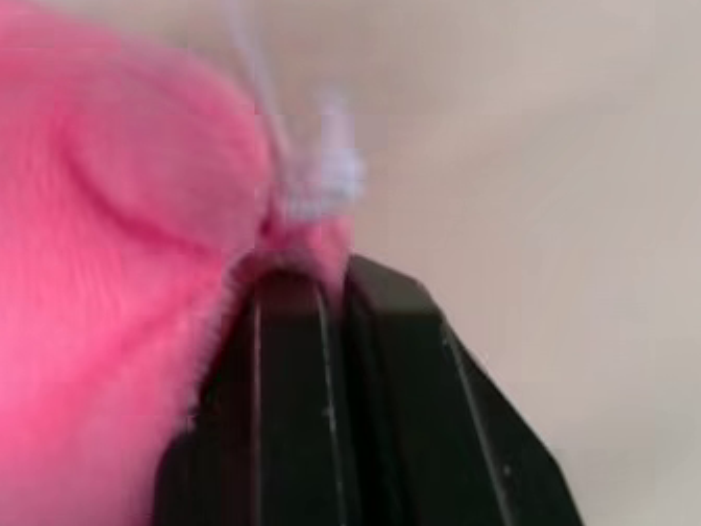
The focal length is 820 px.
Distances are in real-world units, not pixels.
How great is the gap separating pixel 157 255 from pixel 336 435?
0.029 meters

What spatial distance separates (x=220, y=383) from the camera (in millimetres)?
71

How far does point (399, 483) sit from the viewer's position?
63 millimetres

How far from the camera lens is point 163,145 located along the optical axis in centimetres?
8.4

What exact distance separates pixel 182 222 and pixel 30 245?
0.057 ft

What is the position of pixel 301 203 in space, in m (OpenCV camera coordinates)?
(-0.005, -0.006, 0.086)

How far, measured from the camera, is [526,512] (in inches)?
2.50

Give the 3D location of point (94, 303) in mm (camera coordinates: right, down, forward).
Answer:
(-26, 4, 82)

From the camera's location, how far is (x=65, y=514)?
7.8 cm

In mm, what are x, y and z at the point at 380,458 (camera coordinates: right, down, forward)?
(2, 15, 66)

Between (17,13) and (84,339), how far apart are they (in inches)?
1.73

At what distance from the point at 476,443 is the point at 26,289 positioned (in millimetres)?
49

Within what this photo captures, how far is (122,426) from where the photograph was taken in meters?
0.078

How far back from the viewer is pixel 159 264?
83mm

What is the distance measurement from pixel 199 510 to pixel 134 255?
30mm

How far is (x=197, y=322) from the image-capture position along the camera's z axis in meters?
0.079

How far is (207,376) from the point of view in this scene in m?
0.074
